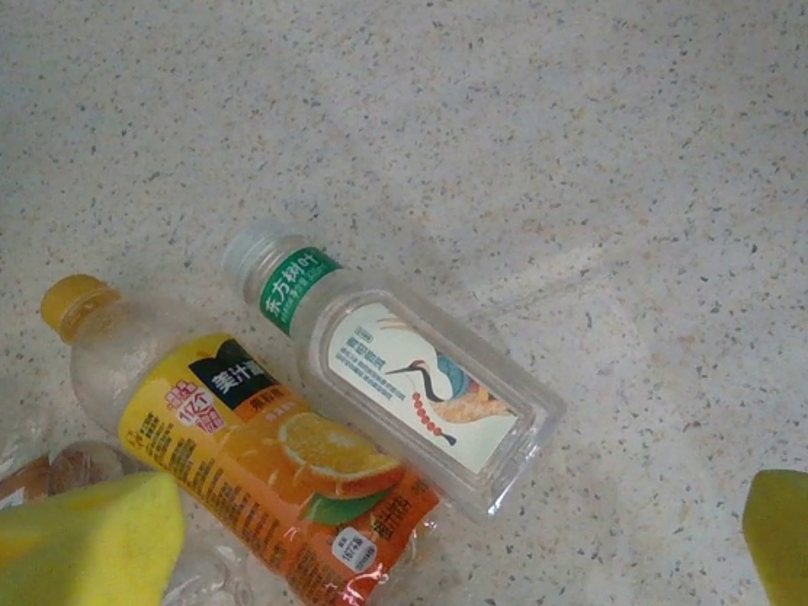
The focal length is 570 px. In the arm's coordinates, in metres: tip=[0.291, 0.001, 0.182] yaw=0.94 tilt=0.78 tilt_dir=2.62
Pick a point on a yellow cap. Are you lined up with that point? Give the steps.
Yellow cap: pixel (80, 305)
Where the gripper would land if lowered straight down: (497, 485)
Error right in the picture ≈ -0.188 m
Error up in the picture ≈ 0.078 m
Picture right, in the arm's axes = (cos(yaw), sin(yaw)) = (cos(0.94), sin(0.94)) = (0.590, 0.808)
Picture up, in the arm's axes = (-sin(yaw), cos(yaw)) = (-0.808, 0.590)
Move = error right * picture right + error up * picture up = -0.188 * (0.590, 0.808) + 0.078 * (-0.808, 0.590) = (-0.174, -0.106) m
Goal = tip + move = (0.291, 0.001) + (-0.174, -0.106) = (0.117, -0.105) m
Distance to move = sqrt((-0.174)^2 + (-0.106)^2) = 0.204 m
Lined up (within 0.02 m)? 0.204 >= 0.02, so no
